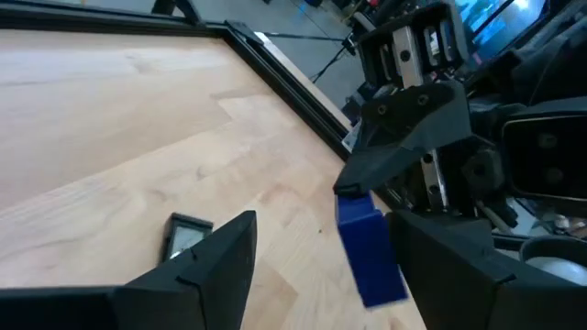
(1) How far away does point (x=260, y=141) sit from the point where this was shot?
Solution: 39.3 cm.
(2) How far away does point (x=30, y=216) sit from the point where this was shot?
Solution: 18.4 cm.
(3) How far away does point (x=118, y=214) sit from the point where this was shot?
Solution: 21.8 cm.
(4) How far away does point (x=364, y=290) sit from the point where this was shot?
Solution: 10.2 cm.
